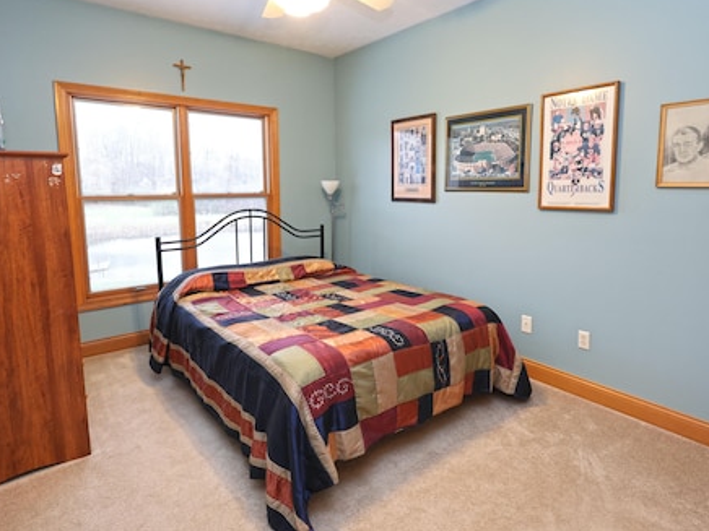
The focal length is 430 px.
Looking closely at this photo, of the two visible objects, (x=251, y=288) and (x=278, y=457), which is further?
(x=251, y=288)

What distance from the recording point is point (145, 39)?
3.26 m

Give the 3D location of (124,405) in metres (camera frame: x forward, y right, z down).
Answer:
(2.69, -1.37, 0.82)

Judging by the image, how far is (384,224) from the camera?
13.0 feet

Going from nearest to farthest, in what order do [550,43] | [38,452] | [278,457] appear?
[278,457] → [38,452] → [550,43]

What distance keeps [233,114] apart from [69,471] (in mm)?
2892

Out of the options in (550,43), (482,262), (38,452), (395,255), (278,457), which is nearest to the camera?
(278,457)

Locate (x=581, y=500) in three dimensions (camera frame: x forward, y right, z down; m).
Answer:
(1.85, 0.96, 0.98)

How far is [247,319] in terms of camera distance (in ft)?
8.13

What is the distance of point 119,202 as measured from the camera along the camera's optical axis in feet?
11.2

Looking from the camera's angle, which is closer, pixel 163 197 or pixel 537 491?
pixel 537 491

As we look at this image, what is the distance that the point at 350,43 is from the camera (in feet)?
12.5

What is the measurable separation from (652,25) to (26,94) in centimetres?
386

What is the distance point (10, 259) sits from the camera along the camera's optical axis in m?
1.92

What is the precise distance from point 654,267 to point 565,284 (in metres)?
0.52

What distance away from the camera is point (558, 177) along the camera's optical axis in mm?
2599

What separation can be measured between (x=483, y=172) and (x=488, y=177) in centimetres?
6

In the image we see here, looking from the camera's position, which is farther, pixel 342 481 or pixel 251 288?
pixel 251 288

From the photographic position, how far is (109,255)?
345 cm

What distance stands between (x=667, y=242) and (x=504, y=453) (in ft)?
4.55

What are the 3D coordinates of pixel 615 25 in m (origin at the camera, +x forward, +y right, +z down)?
(2.24, 1.45, -1.34)

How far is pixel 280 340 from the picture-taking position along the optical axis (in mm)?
2080

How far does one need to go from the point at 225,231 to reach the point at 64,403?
210 cm
